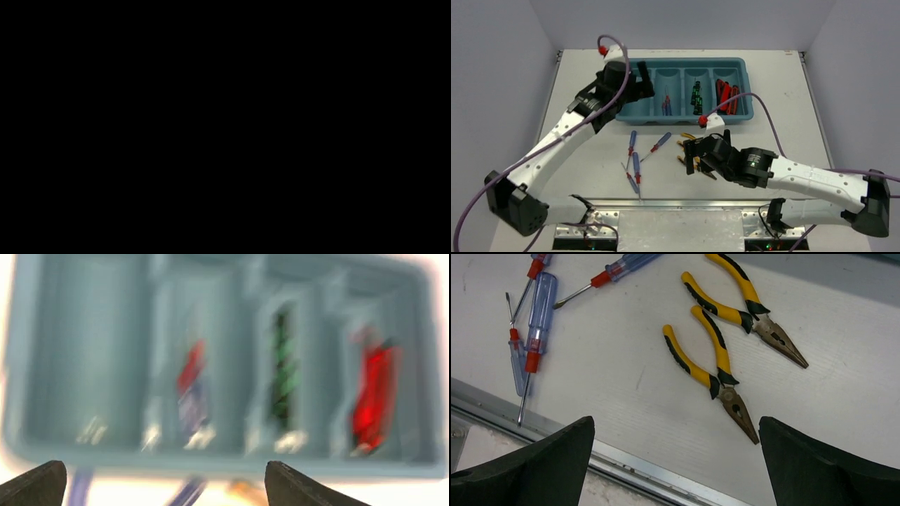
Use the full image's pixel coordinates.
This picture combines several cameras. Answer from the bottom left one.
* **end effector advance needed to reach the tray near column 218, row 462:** 97 mm
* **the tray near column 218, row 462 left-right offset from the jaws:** 45 mm right
